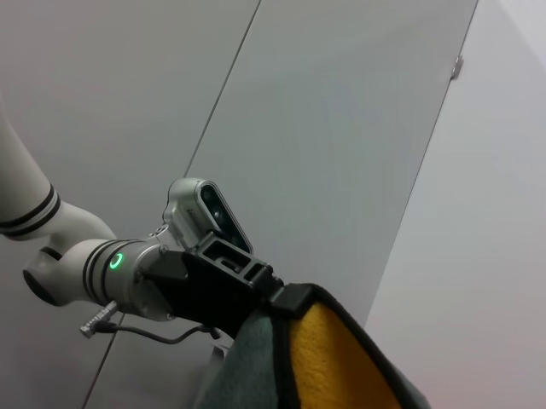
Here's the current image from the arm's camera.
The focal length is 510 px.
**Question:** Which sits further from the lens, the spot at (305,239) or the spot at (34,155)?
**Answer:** the spot at (305,239)

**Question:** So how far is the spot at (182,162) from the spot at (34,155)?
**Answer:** 0.185 m

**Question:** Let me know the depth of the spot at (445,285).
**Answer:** 0.799 m

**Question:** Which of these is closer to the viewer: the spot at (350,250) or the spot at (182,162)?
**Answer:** the spot at (182,162)

